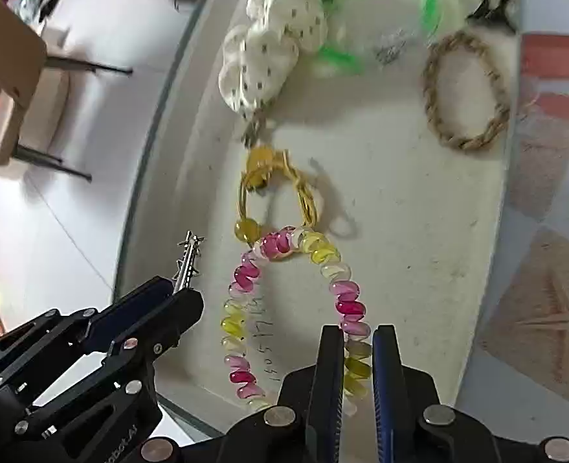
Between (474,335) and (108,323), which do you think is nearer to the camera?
(474,335)

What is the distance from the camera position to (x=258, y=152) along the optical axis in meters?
0.222

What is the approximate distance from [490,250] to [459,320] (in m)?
0.034

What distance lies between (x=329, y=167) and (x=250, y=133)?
0.188 ft

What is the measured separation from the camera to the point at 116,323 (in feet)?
0.613

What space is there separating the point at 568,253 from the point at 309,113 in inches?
5.99

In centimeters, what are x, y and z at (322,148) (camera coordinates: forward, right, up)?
(20.8, 2.0, 4.4)

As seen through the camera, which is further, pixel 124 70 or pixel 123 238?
pixel 124 70

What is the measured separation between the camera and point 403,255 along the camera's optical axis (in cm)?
17.7

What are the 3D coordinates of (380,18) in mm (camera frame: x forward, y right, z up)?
(201, 51, 123)

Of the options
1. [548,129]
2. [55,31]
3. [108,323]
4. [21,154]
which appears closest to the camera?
[548,129]

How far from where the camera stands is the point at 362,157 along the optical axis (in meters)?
0.195

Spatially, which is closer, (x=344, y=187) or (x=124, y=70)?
(x=344, y=187)

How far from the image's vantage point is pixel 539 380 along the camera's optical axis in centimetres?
13.8

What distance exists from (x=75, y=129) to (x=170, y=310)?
181.5 cm

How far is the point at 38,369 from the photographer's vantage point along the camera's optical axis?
0.158m

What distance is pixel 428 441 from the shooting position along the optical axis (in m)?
0.068

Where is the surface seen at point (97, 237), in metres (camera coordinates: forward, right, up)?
(1.387, -0.709, -0.020)

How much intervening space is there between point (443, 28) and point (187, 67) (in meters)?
0.168

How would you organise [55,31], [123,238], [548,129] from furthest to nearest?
[55,31] → [123,238] → [548,129]

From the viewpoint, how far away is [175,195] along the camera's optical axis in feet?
0.881

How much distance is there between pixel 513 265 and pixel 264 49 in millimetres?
160

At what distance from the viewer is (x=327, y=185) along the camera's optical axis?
0.203m
